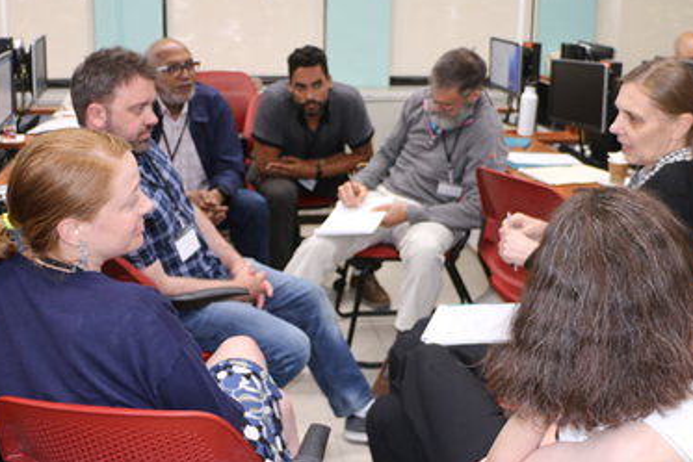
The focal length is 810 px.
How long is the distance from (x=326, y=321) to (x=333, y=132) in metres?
1.56

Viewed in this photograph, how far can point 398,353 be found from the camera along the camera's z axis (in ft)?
7.10

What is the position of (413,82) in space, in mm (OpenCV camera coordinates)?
(537, -1191, 6426)

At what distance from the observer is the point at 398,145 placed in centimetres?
366

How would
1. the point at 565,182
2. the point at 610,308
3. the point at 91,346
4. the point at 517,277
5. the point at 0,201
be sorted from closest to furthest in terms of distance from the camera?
the point at 610,308, the point at 91,346, the point at 0,201, the point at 517,277, the point at 565,182

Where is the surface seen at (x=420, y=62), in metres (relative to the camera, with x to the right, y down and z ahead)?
(0.59, -1.35, 6.39)

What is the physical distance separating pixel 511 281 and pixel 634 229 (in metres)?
1.67

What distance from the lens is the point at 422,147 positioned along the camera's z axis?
353 cm

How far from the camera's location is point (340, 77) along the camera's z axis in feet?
20.5

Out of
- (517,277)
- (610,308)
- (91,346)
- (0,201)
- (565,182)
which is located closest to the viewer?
(610,308)

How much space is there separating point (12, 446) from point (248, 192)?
93.6 inches

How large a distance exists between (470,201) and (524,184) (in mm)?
621

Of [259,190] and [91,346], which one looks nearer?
[91,346]

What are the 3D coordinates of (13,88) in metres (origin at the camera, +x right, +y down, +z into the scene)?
(-1.80, -0.78, 4.47)

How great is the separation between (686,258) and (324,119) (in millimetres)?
2825

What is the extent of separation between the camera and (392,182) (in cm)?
364

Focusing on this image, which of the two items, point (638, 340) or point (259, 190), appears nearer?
point (638, 340)

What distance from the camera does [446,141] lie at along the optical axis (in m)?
3.42

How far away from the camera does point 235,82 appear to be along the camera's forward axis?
4.74m

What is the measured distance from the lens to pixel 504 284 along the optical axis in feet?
9.42

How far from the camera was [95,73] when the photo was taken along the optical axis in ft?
7.84

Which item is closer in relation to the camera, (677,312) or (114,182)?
(677,312)

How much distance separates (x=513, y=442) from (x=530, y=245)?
1020 millimetres
